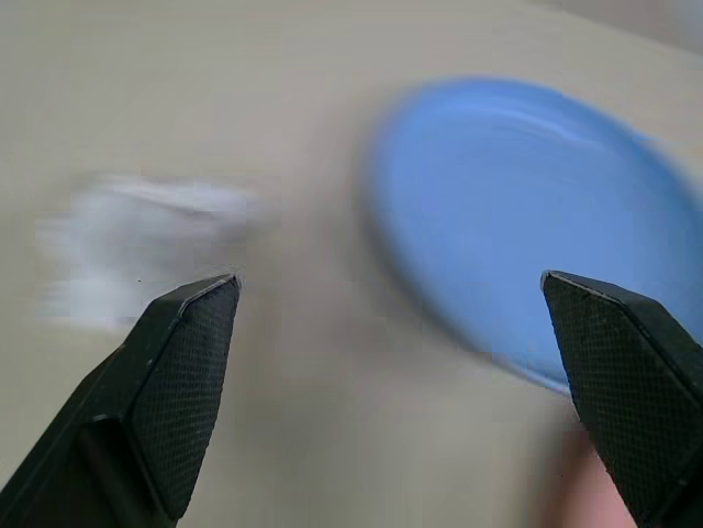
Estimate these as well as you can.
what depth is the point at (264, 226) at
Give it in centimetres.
19 cm

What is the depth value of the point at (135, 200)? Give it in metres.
0.19 m

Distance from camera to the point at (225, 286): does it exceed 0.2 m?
no

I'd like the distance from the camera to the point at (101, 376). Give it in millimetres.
62 mm

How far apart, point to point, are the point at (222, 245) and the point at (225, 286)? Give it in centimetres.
9 cm

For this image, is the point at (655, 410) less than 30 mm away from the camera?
no

